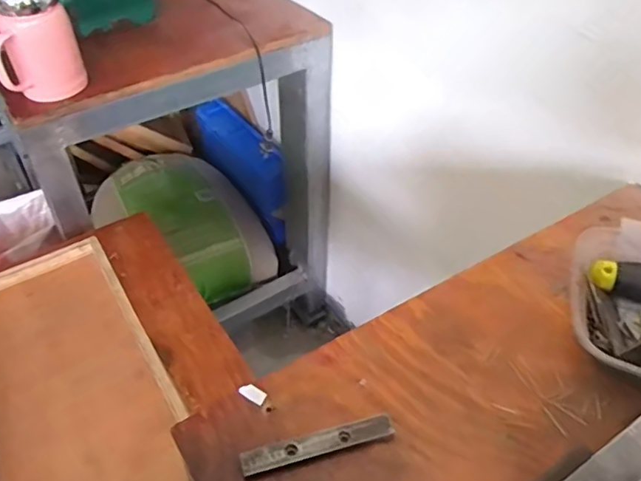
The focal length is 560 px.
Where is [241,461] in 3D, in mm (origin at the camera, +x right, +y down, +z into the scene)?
(-51, 142, 363)

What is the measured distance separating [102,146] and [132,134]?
0.09 metres

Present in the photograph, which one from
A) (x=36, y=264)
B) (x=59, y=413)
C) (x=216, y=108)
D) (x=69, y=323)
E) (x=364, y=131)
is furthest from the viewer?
(x=216, y=108)

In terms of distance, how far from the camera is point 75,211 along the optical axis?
87.9 cm

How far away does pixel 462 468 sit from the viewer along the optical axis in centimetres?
37.1

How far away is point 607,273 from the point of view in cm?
46.3

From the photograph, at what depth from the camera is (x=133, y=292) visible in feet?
2.50

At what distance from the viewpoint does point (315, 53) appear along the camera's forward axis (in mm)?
900

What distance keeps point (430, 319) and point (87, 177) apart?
1275 mm

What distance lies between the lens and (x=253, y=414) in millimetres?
394

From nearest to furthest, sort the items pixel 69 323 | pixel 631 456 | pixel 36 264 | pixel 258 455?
pixel 631 456 → pixel 258 455 → pixel 69 323 → pixel 36 264

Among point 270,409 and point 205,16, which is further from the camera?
point 205,16

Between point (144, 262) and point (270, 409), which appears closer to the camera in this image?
point (270, 409)

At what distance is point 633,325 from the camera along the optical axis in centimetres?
44.0

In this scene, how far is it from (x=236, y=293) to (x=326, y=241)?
9.16 inches

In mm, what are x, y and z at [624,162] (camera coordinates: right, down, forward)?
(326, -85, 619)

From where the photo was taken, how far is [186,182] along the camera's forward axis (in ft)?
4.16

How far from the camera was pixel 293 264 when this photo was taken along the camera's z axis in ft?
4.25

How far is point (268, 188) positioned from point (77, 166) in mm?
636

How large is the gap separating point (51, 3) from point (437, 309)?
1.944 feet

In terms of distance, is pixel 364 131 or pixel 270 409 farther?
pixel 364 131

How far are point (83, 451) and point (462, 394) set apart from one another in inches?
15.49

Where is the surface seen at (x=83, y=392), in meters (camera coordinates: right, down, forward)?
(-0.264, 0.170, 0.615)
